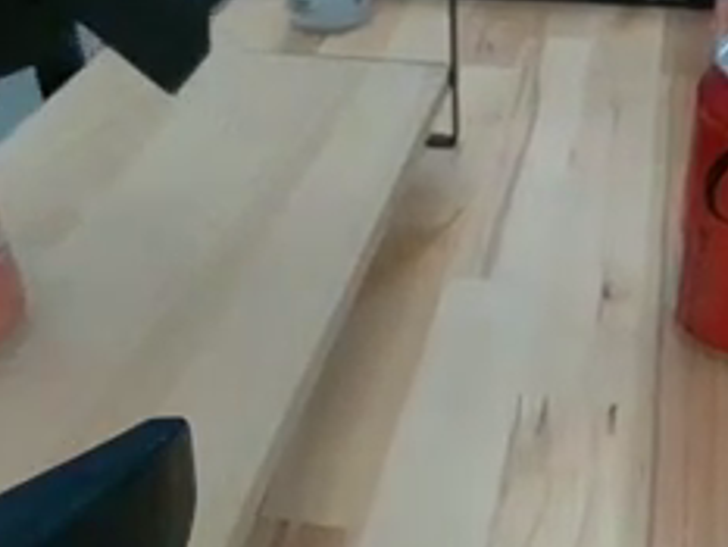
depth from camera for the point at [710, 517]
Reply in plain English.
It's about 34.1 centimeters away.
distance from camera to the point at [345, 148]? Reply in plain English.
Looks like 47.9 centimeters.
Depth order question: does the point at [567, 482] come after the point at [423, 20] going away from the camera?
No.
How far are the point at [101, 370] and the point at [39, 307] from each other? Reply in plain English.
roughly 4.9 centimeters
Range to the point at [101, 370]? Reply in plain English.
Close to 36.1 centimeters.
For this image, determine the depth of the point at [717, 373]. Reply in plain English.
Somewhere near 39.8 centimeters.
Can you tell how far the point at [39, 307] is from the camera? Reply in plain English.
39.3 centimeters or so.
